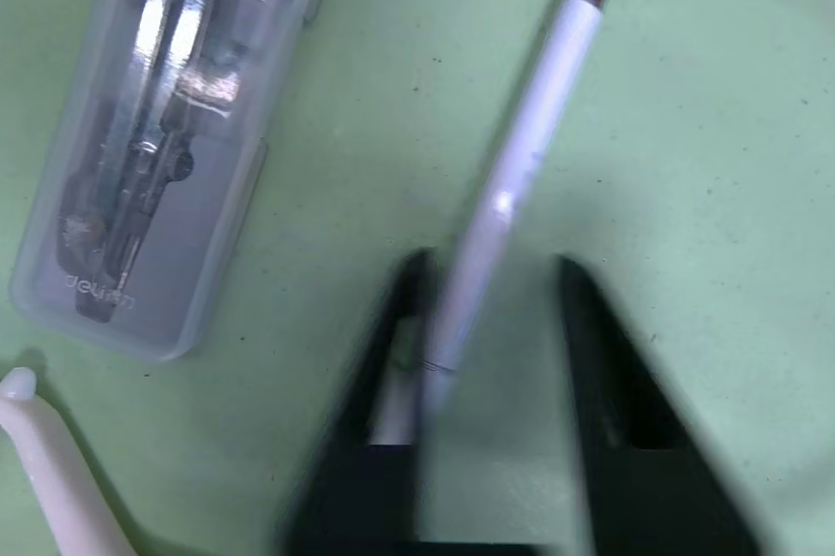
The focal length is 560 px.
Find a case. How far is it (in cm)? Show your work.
Location: (158, 148)
Endpoints: (63, 117), (254, 182)
Span in pixels = sqrt((254 - 63)^2 + (182 - 117)^2) = 202 px
Actual span: about 4.0 cm
Depth = focal length * actual span / span in pixels = 560 * 4.0 / 202 = 11.1 cm
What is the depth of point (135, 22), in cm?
11.0
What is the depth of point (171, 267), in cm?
11.7
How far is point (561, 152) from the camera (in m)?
0.119
